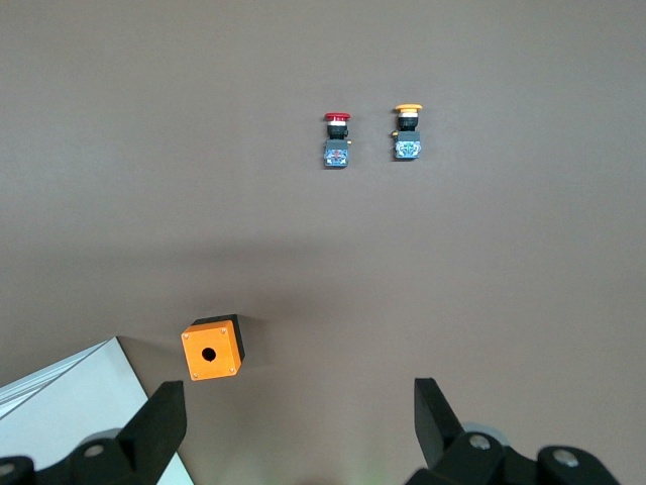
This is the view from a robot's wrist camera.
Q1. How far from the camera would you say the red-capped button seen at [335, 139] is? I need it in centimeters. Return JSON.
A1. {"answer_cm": 57.3}

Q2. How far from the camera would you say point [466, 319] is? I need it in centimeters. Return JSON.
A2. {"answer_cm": 63.7}

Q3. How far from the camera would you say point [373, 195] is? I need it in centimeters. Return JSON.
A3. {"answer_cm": 61.0}

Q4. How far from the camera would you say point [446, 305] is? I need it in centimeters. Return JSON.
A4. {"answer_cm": 63.4}

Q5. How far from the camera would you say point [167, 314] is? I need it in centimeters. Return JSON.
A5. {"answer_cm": 64.9}

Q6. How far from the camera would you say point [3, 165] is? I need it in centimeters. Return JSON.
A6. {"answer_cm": 61.7}

